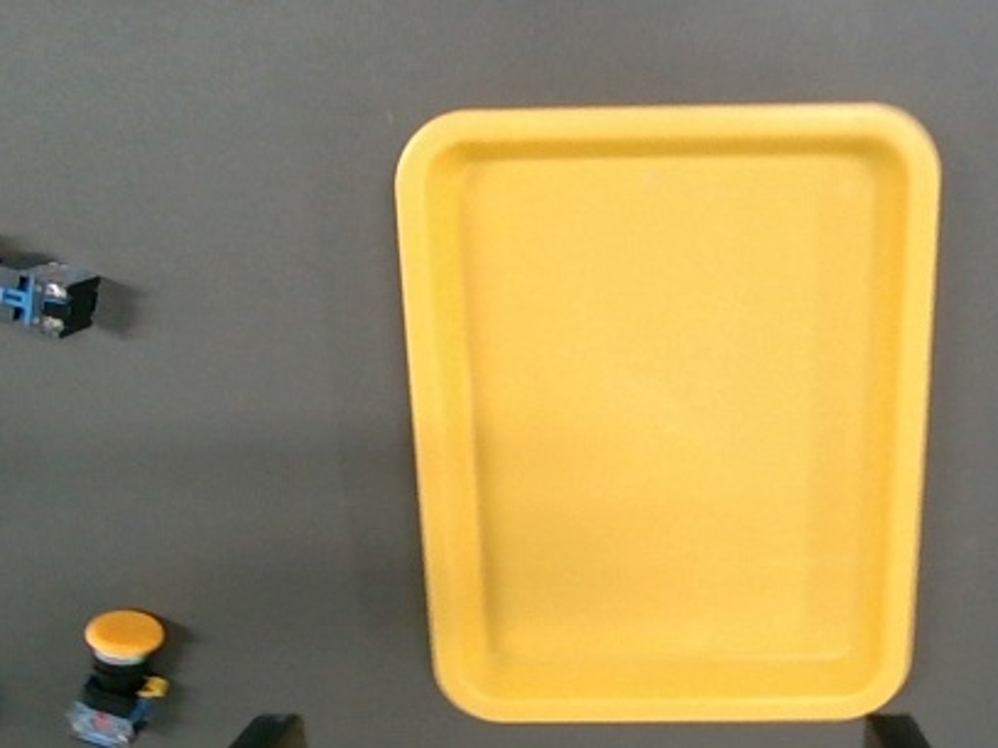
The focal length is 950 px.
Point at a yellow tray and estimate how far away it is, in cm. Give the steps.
Position in the image: (668, 305)
Edges: (668, 109), (668, 719)
Size in pixels = 719 - 109 = 610 px
Real size ≈ 33.2 cm
Distance from the camera = focal length · real size / size in pixels = 950 · 33.2 / 610 = 51.7 cm
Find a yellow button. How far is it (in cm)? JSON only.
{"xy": [123, 636], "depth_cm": 54.3}
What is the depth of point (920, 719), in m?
0.571
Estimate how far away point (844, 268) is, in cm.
49.7
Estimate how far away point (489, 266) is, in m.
0.500
